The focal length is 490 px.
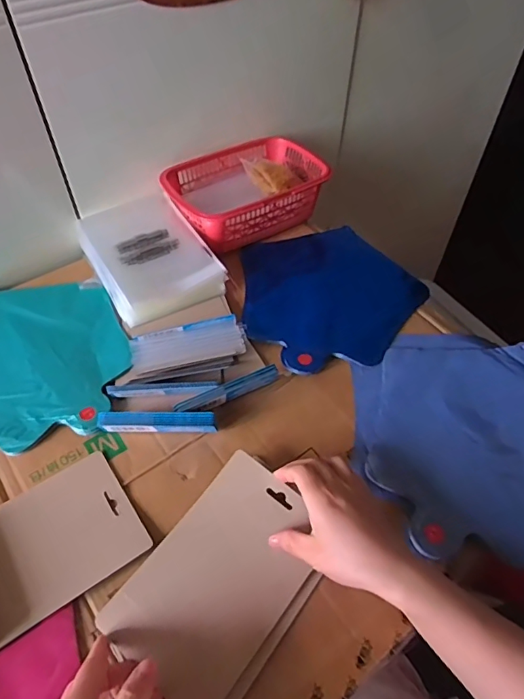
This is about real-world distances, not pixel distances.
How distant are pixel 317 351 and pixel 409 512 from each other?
0.198m

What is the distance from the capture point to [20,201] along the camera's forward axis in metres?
0.675

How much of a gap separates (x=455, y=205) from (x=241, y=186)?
781 mm

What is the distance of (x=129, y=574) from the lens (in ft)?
1.381

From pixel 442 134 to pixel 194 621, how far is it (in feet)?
3.915

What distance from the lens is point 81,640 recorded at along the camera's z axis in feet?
1.288

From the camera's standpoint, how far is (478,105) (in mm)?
1120

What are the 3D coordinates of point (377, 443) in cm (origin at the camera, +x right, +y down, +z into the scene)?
(11.7, 9.5, 49.8)

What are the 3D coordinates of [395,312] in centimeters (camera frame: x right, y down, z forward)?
(16.4, -4.5, 60.8)

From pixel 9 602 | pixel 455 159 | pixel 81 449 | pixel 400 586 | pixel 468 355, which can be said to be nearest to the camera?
pixel 400 586

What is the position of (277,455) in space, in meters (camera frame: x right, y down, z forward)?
(0.015, 0.106, 0.494)

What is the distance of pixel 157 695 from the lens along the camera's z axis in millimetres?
371

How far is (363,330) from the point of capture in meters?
0.598

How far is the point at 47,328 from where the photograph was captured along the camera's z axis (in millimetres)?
585

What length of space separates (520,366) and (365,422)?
0.207 metres

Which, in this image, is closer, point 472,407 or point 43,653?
point 43,653

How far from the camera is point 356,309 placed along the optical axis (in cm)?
61.9

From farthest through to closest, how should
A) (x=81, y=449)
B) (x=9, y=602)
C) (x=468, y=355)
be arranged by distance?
(x=468, y=355), (x=81, y=449), (x=9, y=602)

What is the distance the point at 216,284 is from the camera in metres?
0.608

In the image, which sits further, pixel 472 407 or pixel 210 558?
pixel 472 407

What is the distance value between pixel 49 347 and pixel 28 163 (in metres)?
0.276

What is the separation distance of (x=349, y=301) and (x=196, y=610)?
389 millimetres

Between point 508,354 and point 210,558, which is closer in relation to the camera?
point 210,558
